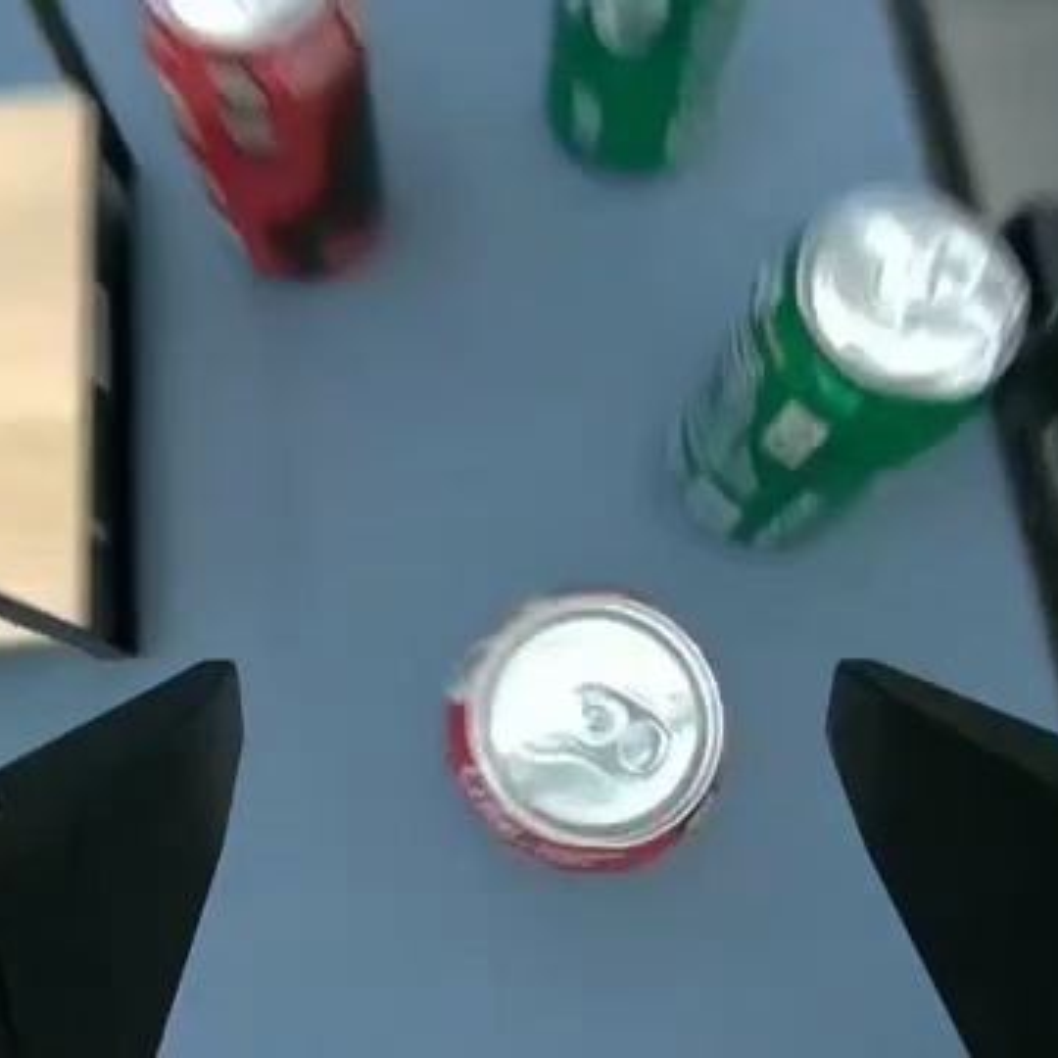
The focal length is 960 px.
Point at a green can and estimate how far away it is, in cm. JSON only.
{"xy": [874, 336], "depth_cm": 22.7}
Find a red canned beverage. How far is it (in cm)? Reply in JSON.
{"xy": [260, 63], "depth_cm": 25.7}
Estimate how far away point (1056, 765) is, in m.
0.08
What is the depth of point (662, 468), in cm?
34.8
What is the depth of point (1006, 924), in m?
0.08
